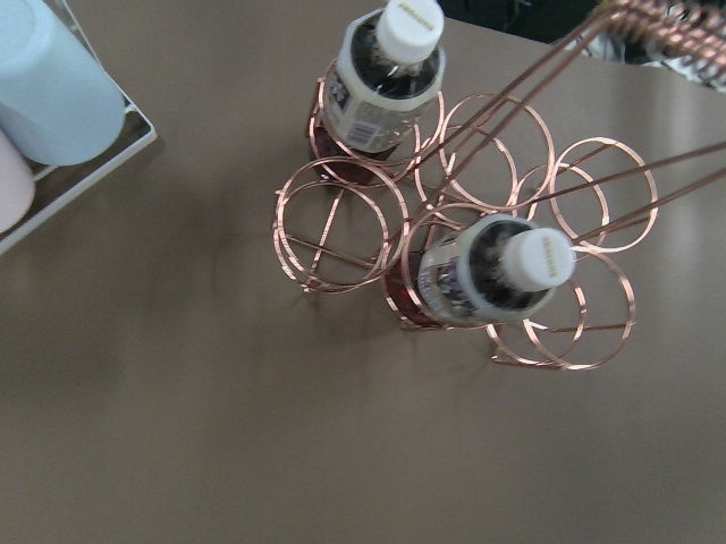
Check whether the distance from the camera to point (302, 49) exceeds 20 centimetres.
yes

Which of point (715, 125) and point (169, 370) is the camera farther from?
point (715, 125)

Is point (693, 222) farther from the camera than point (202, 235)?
yes

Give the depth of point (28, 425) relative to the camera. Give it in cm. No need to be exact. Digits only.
41

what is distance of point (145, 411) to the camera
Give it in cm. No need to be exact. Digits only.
43

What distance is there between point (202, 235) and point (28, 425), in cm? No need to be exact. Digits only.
20

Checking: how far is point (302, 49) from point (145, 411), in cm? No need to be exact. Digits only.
35

